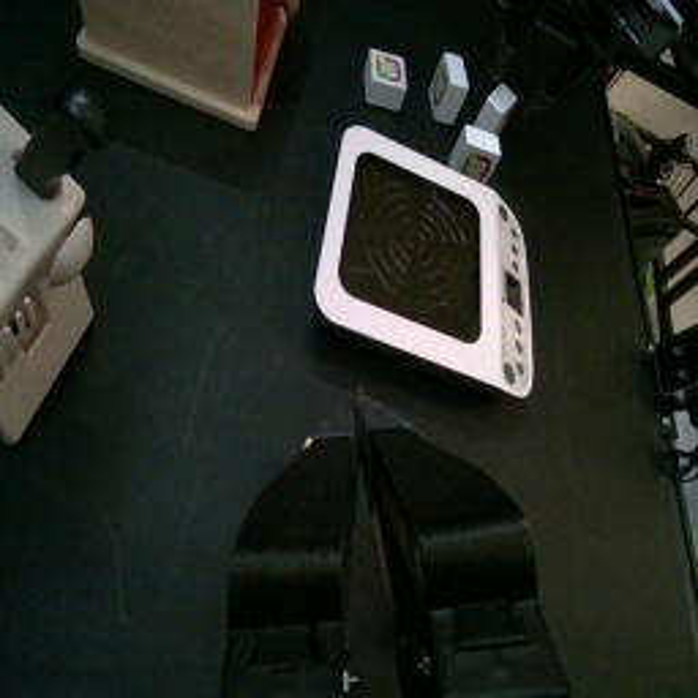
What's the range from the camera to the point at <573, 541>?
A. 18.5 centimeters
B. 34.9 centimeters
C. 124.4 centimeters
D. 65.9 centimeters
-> B.
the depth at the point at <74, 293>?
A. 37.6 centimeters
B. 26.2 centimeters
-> B.
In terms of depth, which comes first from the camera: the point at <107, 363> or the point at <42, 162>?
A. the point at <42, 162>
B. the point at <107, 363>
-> A.
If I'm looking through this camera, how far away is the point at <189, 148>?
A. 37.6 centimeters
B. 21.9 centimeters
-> A.
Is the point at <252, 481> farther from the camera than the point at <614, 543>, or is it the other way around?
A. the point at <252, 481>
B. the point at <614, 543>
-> B.
